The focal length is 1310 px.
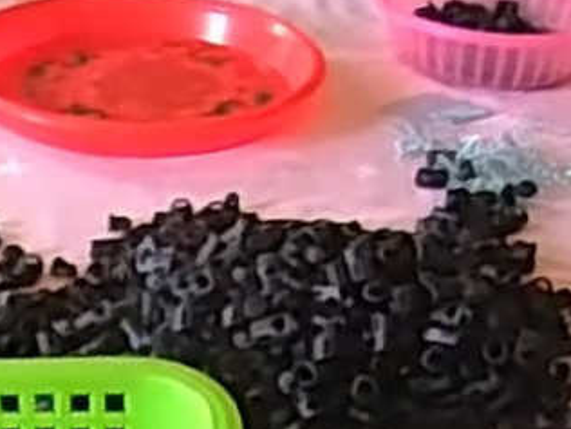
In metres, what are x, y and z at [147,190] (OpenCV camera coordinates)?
(-0.084, -0.014, 0.790)

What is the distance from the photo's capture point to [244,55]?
37.66 inches

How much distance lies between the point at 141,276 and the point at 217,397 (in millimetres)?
193

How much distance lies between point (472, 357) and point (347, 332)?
59 mm

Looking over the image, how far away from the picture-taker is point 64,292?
25.80 inches

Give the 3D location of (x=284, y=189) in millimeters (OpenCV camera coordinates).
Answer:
(-1, -16, 803)

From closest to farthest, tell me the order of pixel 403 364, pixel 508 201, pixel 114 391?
1. pixel 114 391
2. pixel 403 364
3. pixel 508 201

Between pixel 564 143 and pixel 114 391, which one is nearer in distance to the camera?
pixel 114 391

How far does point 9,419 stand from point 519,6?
691 mm

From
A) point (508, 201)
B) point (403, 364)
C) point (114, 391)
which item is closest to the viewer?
point (114, 391)

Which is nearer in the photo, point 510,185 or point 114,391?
point 114,391

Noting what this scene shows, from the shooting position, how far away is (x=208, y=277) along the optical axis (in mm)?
638

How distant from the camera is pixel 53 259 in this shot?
2.326ft

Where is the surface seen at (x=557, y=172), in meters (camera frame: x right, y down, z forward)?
(0.174, -0.027, 0.846)

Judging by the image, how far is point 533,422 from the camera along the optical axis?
612 millimetres

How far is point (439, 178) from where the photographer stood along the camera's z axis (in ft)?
2.71

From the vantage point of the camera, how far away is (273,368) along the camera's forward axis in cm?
60.8

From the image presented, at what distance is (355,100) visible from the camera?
920 mm

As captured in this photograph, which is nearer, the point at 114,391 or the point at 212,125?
the point at 114,391

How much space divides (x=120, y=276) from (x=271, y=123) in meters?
0.25

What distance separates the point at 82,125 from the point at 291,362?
0.32 metres

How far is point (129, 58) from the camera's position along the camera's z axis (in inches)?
38.03

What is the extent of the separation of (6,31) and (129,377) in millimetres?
494
